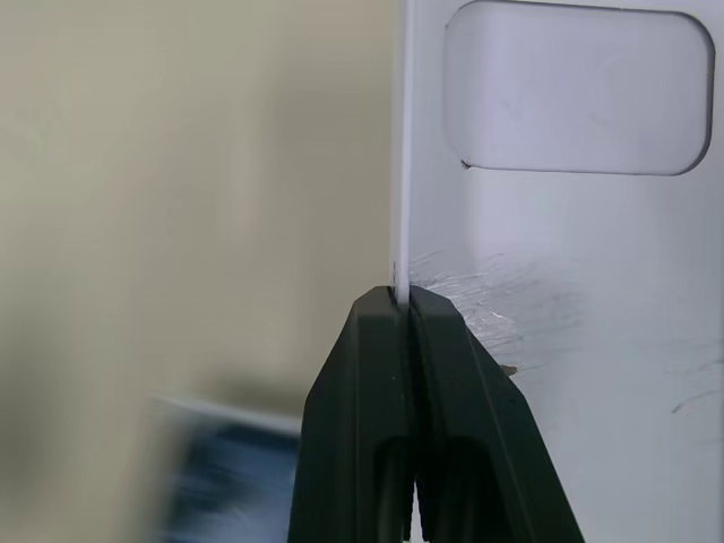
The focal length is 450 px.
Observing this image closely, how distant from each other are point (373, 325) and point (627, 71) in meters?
0.11

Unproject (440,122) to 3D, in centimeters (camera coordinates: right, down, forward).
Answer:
(2.3, -4.0, 12.0)

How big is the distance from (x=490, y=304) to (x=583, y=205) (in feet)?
0.12

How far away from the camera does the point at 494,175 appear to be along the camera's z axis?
12.0cm

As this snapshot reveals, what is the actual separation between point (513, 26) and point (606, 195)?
0.175ft

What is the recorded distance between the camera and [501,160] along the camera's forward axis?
0.12 m

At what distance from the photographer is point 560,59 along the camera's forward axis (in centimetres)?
12.3

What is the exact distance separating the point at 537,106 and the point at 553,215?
31 millimetres

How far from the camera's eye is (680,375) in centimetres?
11.6

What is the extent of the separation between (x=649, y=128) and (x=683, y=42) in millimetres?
28

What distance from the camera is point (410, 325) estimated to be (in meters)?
0.08

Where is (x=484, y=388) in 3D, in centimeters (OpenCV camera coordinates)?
(1.9, 1.7, 6.5)

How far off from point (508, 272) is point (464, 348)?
5.4 cm

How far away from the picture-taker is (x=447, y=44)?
4.78 inches

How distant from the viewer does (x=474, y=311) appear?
11.5 centimetres

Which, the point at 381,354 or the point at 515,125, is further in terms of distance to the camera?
the point at 515,125

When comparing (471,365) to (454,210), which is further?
(454,210)

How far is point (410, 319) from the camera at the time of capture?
0.08 m

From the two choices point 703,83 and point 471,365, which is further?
point 703,83

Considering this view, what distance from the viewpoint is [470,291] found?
0.12m

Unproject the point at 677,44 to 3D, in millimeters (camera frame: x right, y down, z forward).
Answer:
(92, -65, 126)
